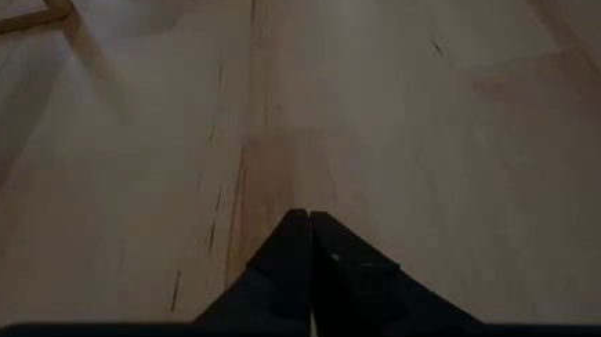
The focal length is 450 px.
Estimate the real-world distance between the spot at (17, 140) and the spot at (87, 47). Answer in inches. Digits only.
Answer:
3.1
Could you estimate how far the spot at (422, 79) is from the camera, in inches? Digits only.
Answer:
7.3
Which would the camera see as farther away: the spot at (272, 111) or the spot at (359, 180)?
Answer:
spot at (272, 111)
From where the camera is, is the spot at (17, 140) the more distant one compared to the spot at (568, 242)?
Answer:
Yes
